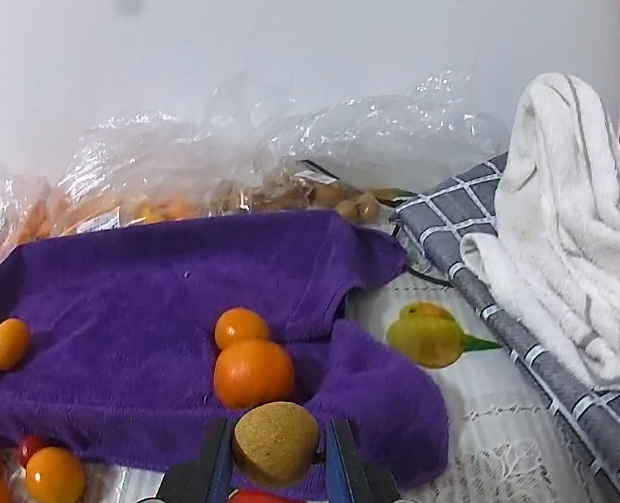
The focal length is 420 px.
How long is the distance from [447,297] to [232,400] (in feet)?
0.587

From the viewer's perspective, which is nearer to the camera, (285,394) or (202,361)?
(285,394)

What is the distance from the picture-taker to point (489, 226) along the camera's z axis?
12.16 inches

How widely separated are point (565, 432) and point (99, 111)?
534 mm

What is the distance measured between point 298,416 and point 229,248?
0.252 meters

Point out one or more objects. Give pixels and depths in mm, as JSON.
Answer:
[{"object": "rough brownish-yellow fruit", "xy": [276, 442], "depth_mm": 100}, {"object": "purple terry towel", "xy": [134, 297], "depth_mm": 315}]

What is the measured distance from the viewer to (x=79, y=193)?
1.269ft

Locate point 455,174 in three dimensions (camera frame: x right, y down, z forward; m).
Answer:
(0.138, -0.077, 0.381)

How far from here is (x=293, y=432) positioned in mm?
103

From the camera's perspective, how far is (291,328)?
0.851 feet

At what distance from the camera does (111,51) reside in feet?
1.322

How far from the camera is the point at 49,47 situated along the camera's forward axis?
390mm

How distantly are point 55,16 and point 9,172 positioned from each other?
0.666 feet

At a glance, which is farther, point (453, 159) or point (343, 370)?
point (453, 159)

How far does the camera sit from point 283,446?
9.9 centimetres

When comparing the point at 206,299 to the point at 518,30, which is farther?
the point at 518,30

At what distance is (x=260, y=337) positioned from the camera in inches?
9.38

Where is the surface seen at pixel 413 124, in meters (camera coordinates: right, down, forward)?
(0.082, -0.102, 0.314)
